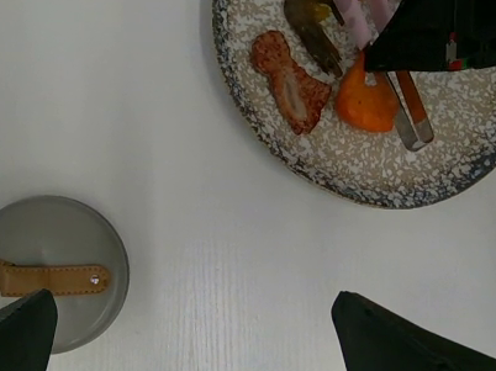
Hit the speckled plate at [478, 109] from its right side, as seen in the image: would it move toward the picture's middle? yes
Would the centre of the photo get closer to the speckled plate at [478, 109] if the speckled plate at [478, 109] were nudged slightly leftward? yes
